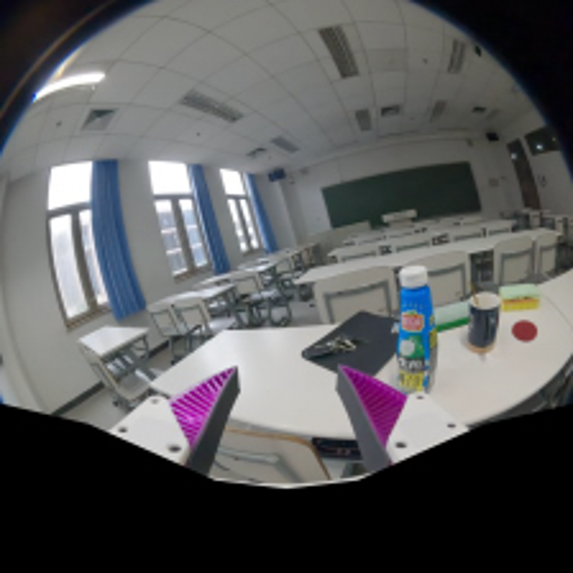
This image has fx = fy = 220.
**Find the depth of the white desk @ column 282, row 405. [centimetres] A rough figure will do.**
39

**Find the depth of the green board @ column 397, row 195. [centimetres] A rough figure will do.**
546

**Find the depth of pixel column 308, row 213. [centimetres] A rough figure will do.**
653

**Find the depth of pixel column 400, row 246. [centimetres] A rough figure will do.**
205

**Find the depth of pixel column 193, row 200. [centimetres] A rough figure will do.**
390

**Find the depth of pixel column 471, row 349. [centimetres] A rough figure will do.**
32

